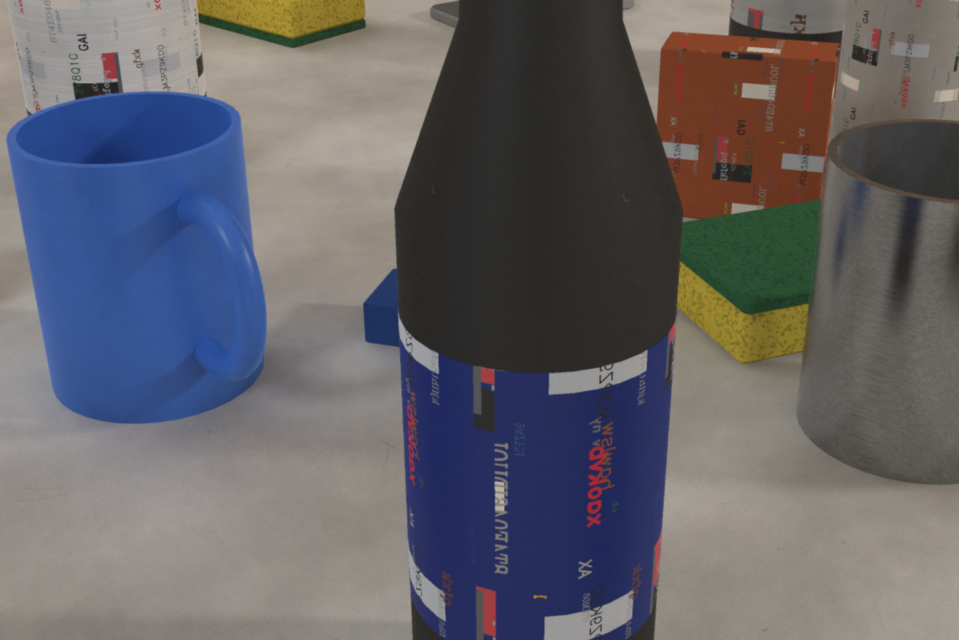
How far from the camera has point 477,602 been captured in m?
0.287

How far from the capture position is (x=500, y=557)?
0.279 metres

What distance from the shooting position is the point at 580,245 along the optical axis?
24.6cm

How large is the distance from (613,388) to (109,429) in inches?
9.79

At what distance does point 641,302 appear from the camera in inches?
10.13

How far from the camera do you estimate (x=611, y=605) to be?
11.39 inches

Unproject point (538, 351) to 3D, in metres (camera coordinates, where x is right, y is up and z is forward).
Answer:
(0.011, -0.006, 0.254)

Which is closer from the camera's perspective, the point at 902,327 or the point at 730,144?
the point at 902,327

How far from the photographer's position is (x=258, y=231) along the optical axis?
604mm

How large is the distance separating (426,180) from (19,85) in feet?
2.049

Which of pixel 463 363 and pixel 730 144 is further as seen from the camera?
pixel 730 144

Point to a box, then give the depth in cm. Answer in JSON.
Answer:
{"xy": [745, 120], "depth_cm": 58.4}

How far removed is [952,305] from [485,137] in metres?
0.204

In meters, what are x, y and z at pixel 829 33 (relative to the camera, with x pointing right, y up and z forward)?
(0.201, 0.164, 0.748)

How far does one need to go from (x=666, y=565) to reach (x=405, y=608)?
0.078 meters

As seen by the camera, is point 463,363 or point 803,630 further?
point 803,630

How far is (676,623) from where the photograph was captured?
36.3 centimetres

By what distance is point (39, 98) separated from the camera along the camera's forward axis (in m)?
0.621
